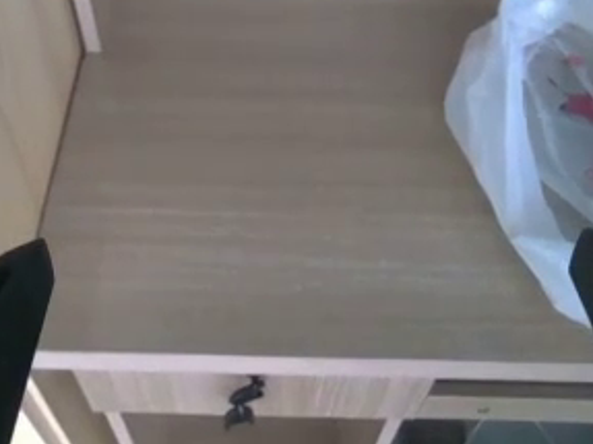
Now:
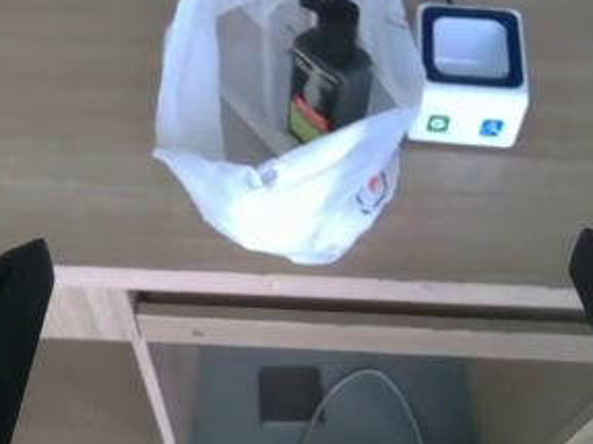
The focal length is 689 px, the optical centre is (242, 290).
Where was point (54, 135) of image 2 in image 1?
[343, 206]
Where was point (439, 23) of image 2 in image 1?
out of view
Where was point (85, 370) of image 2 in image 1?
hidden
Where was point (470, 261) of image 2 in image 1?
out of view
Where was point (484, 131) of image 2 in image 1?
out of view
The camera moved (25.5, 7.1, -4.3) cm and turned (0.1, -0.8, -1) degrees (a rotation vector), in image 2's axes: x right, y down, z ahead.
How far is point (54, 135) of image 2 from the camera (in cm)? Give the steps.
In image 1: (343, 206)
Lens distortion: small
With the camera's turn undone = (343, 206) rotated by (-0.1, 0.8, 1) degrees = (354, 209)
Parallax in x = 354 - 54 = 300 px
Pixels from centre = 354 - 242 = 112 px
Depth = (focal length * move right - pixels from centre * move ahead) / parallax = (689 * 25.5 - 112 * (-4.3)) / 300 = (17569.5 - (-481.6)) / 300 = 18051.1 / 300 = 60.2 cm
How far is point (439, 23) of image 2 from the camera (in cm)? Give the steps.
In image 1: out of view, so can't triangulate
Estimated depth ≈ 58.5 cm
